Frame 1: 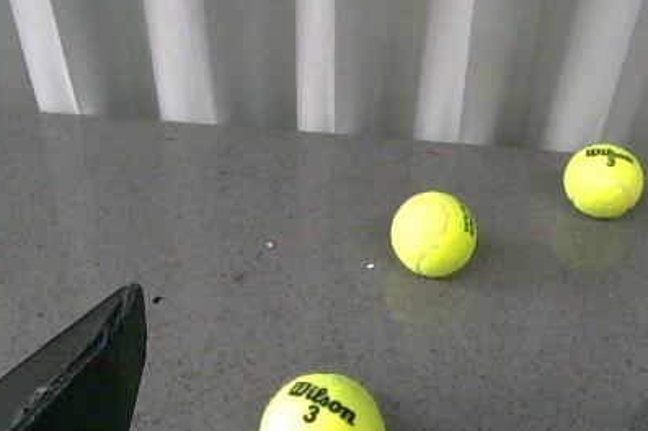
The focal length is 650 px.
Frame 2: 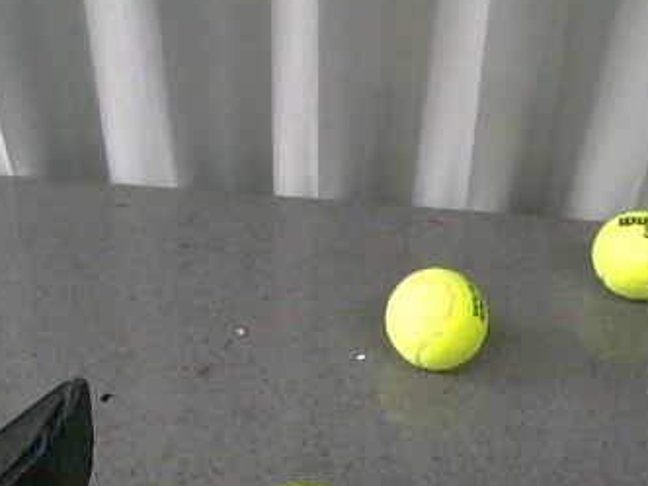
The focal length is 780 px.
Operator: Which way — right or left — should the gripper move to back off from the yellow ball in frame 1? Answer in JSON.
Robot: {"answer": "left"}
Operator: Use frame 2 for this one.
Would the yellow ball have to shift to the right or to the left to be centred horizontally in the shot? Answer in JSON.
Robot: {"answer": "left"}
